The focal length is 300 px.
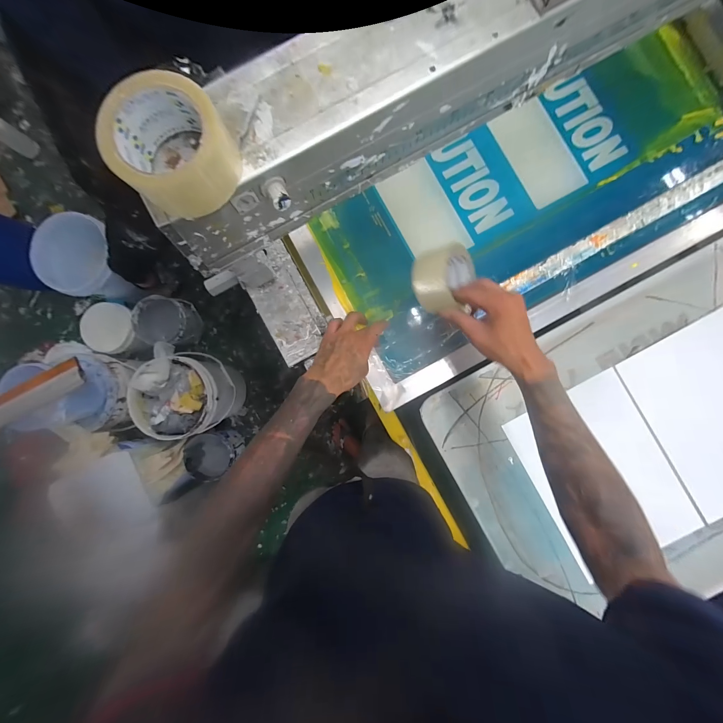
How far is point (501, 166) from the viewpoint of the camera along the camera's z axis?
60.6 cm

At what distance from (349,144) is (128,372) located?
1366 millimetres

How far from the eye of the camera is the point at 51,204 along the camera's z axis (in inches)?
64.26

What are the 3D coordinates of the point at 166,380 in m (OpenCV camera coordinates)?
(-0.732, 0.069, 1.143)

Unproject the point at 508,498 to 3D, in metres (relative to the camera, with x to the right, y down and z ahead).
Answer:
(0.266, 0.247, 0.550)

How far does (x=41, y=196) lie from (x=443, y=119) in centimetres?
226.0

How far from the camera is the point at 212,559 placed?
0.318 metres

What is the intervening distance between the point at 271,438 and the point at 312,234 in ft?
1.315

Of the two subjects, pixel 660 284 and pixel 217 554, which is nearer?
pixel 217 554

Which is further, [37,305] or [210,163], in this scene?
[37,305]

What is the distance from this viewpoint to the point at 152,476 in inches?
45.26

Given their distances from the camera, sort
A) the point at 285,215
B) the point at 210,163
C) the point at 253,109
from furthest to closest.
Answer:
the point at 285,215 → the point at 253,109 → the point at 210,163

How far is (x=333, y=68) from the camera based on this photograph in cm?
30.8

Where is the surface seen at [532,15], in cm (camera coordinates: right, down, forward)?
(17.0, -34.3, 30.3)

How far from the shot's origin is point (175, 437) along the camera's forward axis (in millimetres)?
1221

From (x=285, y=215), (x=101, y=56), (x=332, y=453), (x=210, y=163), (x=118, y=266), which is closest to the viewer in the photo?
(x=210, y=163)

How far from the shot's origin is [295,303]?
1.816 feet

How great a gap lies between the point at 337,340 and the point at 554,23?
1.450ft

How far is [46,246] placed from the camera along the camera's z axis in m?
1.158

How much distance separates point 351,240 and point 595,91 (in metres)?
0.570

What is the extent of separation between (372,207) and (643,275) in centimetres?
56.1

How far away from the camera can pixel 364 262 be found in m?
0.606

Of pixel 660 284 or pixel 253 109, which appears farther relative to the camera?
pixel 660 284
